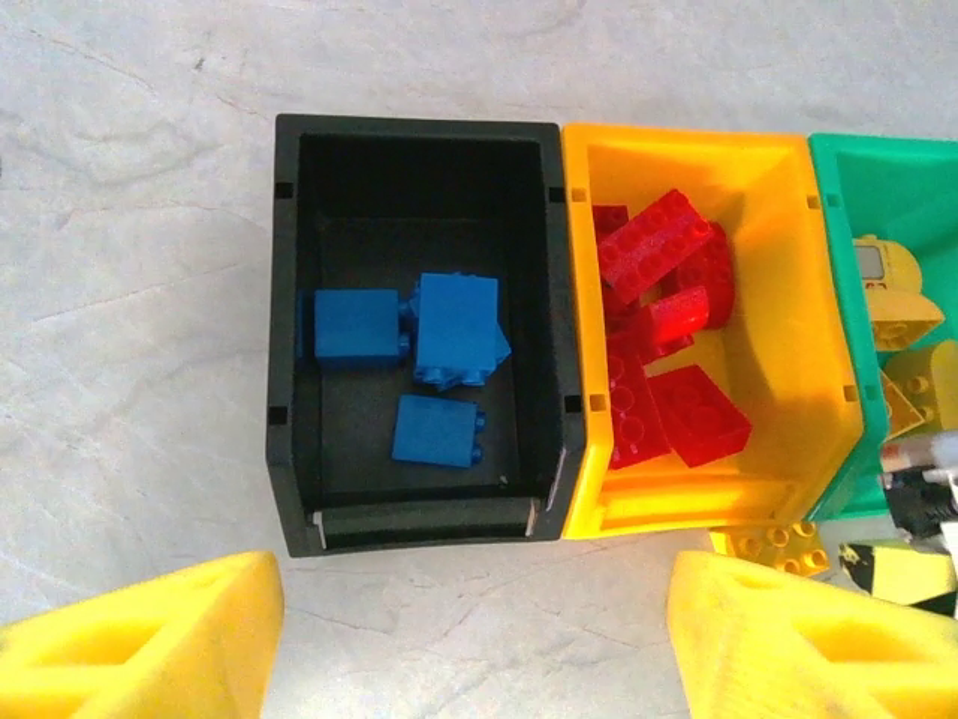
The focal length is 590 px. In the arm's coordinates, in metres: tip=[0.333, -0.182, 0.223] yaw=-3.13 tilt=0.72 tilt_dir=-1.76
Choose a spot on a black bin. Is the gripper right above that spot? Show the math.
Black bin: pixel (292, 345)
Going straight down, the gripper lands at: (407, 536)
Offset right in the image: about -0.046 m
Offset up in the image: about 0.072 m
Image right, in the arm's axes = (cos(yaw), sin(yaw)) = (cos(-3.13), sin(-3.13)) = (-1.000, -0.012)
Image up, in the arm's axes = (-sin(yaw), cos(yaw)) = (0.012, -1.000)
Move = offset right * image right + offset up * image up = -0.046 * (-1.000, -0.012) + 0.072 * (0.012, -1.000) = (0.047, -0.071) m
Goal = tip + move = (0.333, -0.182) + (0.047, -0.071) = (0.380, -0.253) m
Length of the move = sqrt(0.047^2 + (-0.071)^2) = 0.085 m
Lined up (within 0.02 m)? 0.085 >= 0.02, so no
